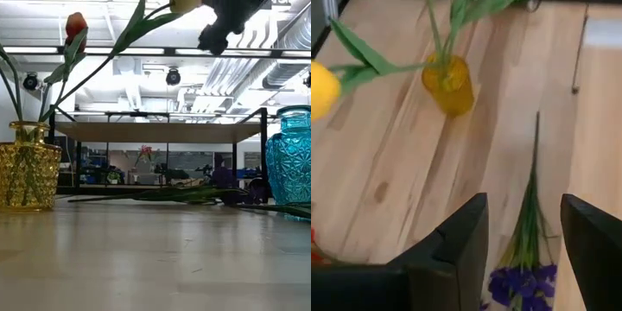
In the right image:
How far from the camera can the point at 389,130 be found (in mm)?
498

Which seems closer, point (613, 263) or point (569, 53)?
point (613, 263)

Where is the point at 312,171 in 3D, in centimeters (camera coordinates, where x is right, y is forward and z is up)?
(-25.0, 49.5, -2.6)

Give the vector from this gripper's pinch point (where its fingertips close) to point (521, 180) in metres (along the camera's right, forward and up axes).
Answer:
(0.059, 0.302, -0.019)

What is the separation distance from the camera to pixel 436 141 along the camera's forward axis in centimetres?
46.8

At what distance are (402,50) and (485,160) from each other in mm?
298

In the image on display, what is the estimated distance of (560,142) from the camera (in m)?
0.419

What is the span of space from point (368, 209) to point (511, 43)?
0.382m

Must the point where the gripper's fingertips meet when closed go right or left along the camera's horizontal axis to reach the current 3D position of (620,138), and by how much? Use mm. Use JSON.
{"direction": "right", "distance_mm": 123}

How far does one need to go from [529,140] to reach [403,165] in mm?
204

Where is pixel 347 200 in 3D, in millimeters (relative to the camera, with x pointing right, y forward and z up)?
(-181, 458, -70)

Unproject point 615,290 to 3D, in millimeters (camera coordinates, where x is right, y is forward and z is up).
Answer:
(35, 62, -32)

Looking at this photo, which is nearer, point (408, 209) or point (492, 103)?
point (408, 209)

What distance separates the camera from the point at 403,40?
22.90 inches

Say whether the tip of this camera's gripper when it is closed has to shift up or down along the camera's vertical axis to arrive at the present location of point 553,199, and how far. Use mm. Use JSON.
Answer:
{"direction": "down", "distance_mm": 45}

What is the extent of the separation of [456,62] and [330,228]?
0.312m

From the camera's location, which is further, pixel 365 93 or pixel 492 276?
pixel 365 93

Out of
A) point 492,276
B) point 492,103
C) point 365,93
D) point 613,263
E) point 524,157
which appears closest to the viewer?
point 613,263

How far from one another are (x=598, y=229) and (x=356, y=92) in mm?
552

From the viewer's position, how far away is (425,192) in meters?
0.435

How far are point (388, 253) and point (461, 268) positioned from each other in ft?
1.248

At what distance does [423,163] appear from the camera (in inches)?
17.97

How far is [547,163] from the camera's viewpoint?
0.411 meters

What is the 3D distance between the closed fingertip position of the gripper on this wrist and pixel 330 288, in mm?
81

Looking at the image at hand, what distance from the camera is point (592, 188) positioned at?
240mm

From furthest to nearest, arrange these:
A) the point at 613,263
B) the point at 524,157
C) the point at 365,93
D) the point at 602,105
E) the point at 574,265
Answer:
the point at 365,93
the point at 524,157
the point at 602,105
the point at 574,265
the point at 613,263

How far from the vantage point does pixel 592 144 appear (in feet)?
0.843
